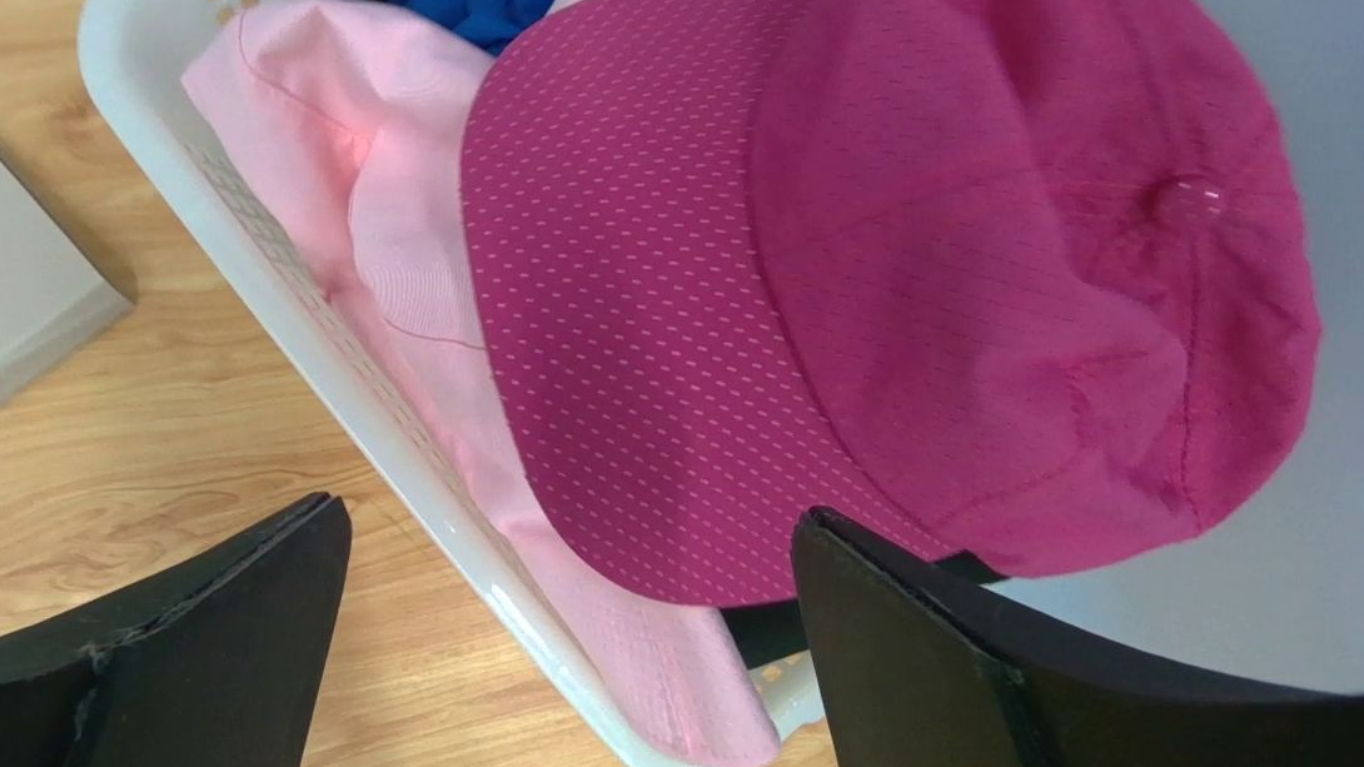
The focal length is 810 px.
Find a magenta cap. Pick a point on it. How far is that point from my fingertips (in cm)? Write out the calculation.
Where the fingertips would meet: at (568, 513), depth ≈ 14.9 cm
Magenta cap: at (910, 254), depth ≈ 17.9 cm
Forward = object depth − fingertip depth = 17.9 − 14.9 = 3.0 cm
Right of the fingertips ≈ 7.6 cm
Down from the fingertips ≈ -5.4 cm
Distance = √(forward² + right² + down²) = √(3.0² + 7.6² + (-5.4)²) = 9.8 cm
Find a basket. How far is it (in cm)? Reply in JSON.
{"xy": [274, 254], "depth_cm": 27.2}
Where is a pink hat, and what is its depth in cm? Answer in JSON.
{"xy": [346, 142], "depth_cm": 25.6}
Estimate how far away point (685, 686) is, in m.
0.241
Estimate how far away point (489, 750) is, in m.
0.380
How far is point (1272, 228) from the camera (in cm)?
19.8
